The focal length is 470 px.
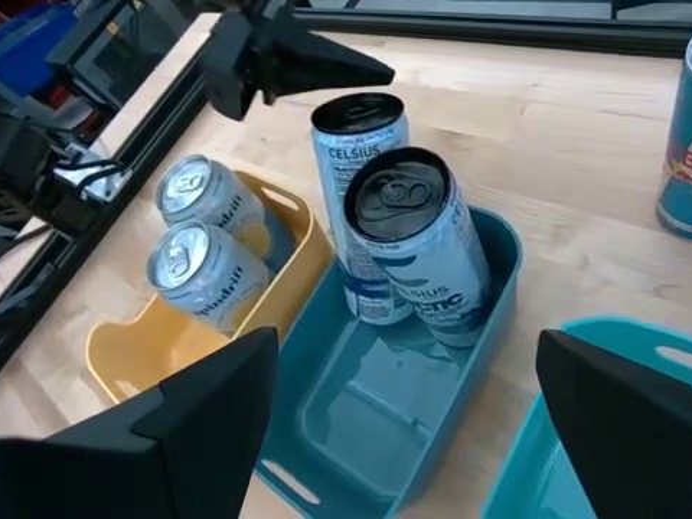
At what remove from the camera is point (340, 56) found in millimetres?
266

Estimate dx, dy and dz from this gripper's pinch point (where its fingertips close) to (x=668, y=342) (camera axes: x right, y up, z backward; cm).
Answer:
(14.1, -2.1, -10.9)

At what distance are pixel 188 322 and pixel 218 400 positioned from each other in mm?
402

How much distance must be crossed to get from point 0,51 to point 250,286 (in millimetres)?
2723

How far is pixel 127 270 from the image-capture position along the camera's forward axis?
21.73 inches

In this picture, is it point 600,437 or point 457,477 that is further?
point 457,477

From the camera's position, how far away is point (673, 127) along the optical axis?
249mm

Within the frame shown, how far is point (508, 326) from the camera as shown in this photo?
1.042 feet

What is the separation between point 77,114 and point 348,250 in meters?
2.72

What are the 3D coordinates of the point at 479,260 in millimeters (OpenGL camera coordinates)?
(74, 0, -255)

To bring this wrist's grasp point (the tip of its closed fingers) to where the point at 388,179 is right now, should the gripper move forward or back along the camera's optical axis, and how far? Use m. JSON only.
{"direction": "forward", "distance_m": 0.122}

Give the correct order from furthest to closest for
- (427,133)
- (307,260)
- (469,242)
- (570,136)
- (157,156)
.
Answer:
(157,156) > (427,133) > (570,136) > (307,260) > (469,242)

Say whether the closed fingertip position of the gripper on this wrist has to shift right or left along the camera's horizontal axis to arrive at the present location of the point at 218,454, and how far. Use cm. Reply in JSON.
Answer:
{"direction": "left", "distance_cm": 3.5}

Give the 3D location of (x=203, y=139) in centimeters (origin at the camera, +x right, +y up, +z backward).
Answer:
(-18.3, 15.6, -61.2)

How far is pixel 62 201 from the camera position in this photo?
55.1 cm

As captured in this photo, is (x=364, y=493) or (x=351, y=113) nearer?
(x=351, y=113)

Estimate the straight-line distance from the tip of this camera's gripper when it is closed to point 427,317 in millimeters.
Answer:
181

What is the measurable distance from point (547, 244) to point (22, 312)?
1.910 ft

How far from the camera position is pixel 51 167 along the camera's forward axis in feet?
1.75

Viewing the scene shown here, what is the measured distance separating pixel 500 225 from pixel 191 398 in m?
0.24

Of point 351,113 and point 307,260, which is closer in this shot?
point 351,113

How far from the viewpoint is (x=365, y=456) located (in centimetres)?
32.7

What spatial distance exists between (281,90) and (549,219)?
0.22 m

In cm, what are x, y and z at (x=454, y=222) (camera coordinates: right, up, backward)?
(5.1, 1.7, -21.7)

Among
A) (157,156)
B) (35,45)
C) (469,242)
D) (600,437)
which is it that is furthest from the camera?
(35,45)

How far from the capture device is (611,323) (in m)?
0.23

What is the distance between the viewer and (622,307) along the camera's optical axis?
0.987 ft
